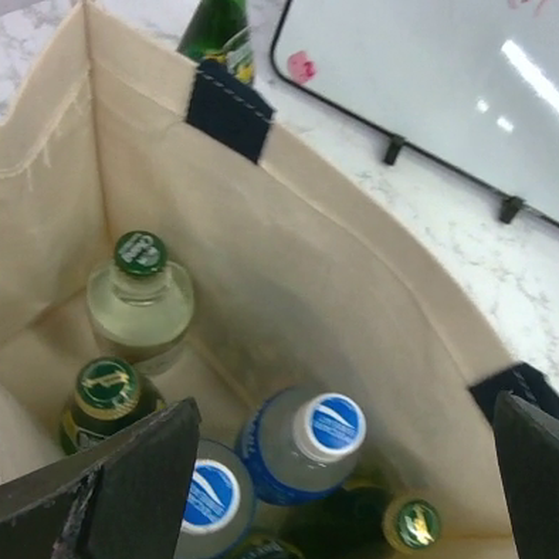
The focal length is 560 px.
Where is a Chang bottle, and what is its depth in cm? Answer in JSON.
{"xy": [141, 291], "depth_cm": 30.5}
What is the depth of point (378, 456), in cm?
34.3
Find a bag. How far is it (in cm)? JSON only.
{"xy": [318, 290], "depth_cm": 30.8}
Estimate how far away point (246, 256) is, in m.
0.316
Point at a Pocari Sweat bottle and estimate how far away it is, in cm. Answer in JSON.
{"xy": [300, 446], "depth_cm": 26.2}
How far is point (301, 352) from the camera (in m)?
0.363
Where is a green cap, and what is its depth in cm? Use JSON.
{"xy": [141, 256], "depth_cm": 29.2}
